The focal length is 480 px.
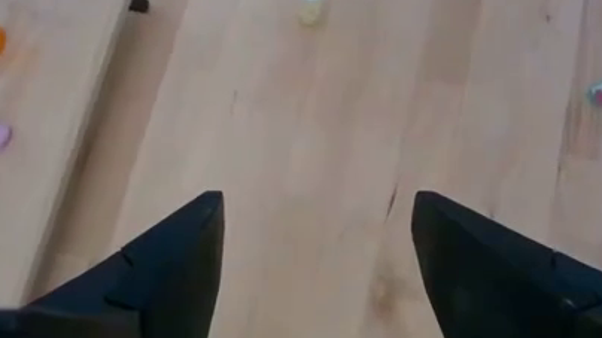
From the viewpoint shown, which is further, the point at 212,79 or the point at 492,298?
the point at 212,79

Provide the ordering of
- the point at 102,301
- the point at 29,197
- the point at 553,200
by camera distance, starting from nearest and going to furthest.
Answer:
the point at 102,301 → the point at 29,197 → the point at 553,200

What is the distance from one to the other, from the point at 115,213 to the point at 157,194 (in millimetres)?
42

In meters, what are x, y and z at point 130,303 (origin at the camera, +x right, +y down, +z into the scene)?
(-0.022, 0.017, 0.062)

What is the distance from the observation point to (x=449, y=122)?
0.45 metres

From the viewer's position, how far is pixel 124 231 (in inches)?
17.27

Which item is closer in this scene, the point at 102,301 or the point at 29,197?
the point at 102,301

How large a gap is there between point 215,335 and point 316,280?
0.10m

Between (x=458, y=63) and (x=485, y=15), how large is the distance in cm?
5.7

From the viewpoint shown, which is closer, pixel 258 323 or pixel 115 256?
pixel 115 256

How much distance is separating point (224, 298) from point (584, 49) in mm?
408

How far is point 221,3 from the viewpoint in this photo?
18.48 inches

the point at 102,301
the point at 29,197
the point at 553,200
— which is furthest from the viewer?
the point at 553,200

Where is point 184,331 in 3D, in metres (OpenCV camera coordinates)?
(-0.021, 0.028, 0.086)

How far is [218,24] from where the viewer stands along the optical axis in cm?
46.6

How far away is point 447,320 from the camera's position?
94 mm

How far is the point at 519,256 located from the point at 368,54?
406 mm

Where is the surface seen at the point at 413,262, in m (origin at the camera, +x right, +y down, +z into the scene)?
(0.098, 0.082, 0.437)

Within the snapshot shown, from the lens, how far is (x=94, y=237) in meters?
0.44

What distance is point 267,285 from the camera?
17.08 inches

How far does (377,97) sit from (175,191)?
0.21 metres

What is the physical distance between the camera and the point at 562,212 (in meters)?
0.44

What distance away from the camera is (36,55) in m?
0.41
